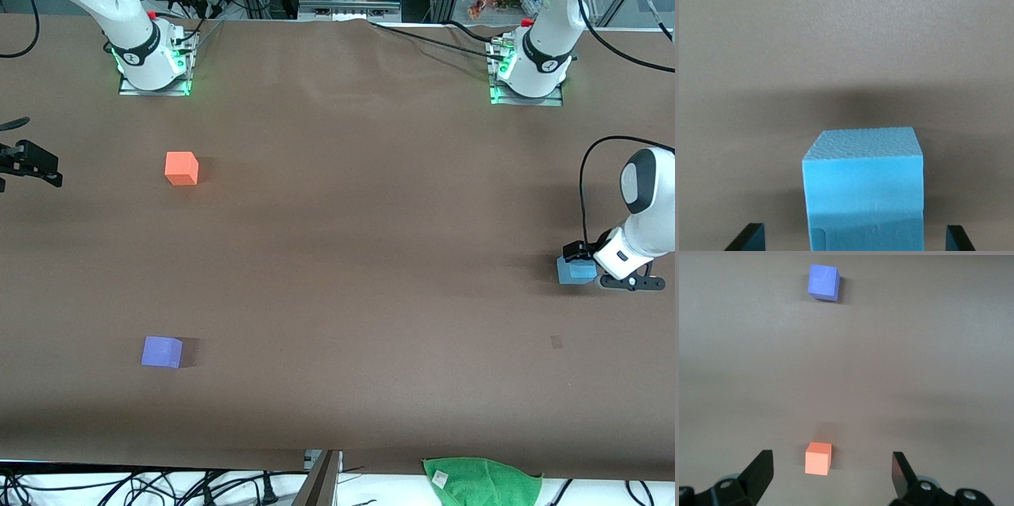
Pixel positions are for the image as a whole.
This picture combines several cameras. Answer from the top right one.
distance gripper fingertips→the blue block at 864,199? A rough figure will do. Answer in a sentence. From the fingertips, the distance to the blue block at 864,199 comes to 3 centimetres.
